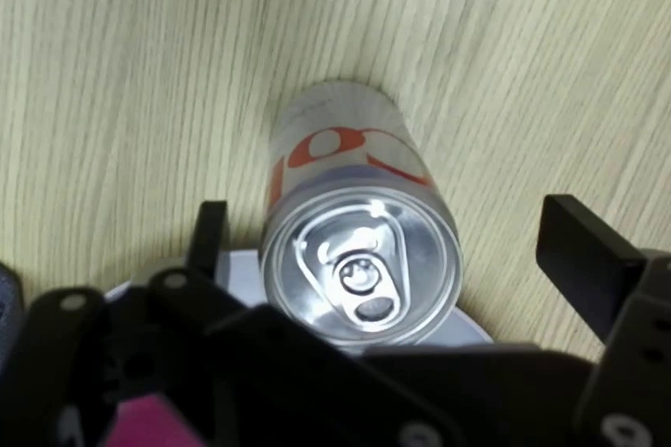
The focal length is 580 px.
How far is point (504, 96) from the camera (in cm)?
24.8
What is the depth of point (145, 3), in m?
0.241
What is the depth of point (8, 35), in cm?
24.8
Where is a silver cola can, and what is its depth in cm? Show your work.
Position in the image: (360, 250)
Edge pixels: (264, 227), (443, 202)
Size in the image = √((443 − 264)² + (227 − 202)²) = 181 px
True size ≈ 4.9 cm
Depth = focal length × true size ÷ size in the image = 580 × 4.9 ÷ 181 = 15.7 cm
